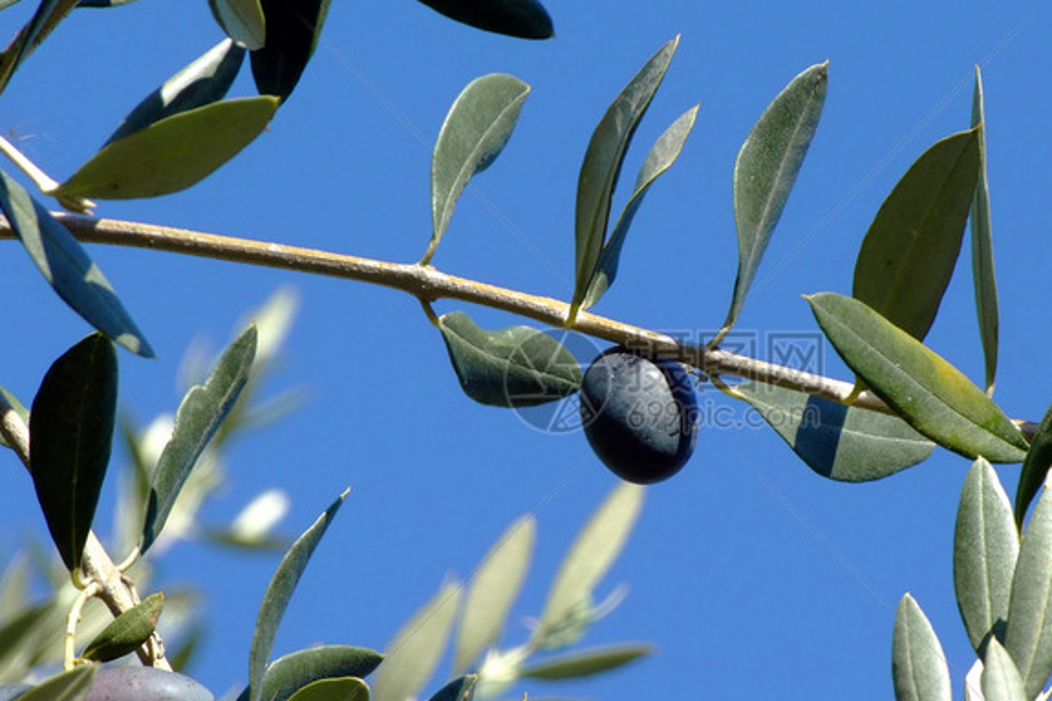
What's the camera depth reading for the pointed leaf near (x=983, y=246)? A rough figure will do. 315 mm
